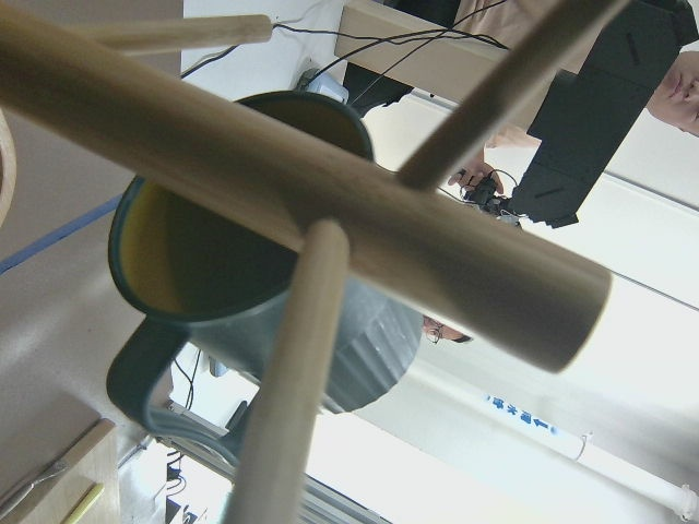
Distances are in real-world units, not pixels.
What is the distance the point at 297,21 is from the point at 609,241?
2.024 meters

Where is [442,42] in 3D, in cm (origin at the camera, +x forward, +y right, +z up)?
(90.9, 16.6, 39.9)

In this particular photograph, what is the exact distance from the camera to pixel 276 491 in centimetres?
6.6

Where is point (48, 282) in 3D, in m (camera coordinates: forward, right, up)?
(0.384, -0.228, -0.013)

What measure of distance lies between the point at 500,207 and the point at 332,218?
3.571 feet

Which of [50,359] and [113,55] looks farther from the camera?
[50,359]

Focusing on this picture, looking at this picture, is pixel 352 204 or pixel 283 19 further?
pixel 283 19

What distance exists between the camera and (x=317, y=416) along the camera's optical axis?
0.077 metres

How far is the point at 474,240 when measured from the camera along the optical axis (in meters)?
0.097

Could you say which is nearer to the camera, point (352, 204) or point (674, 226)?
point (352, 204)

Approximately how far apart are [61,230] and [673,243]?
97.78 inches

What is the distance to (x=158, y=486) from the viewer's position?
82.3 centimetres

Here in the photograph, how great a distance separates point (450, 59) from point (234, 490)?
96.0 cm

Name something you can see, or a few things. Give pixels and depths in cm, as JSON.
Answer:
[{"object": "cup", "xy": [371, 337], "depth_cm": 14.7}]

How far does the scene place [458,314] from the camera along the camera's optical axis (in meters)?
0.100

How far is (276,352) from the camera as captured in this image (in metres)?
0.080

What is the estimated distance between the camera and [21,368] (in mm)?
397

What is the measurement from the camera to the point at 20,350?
0.387m
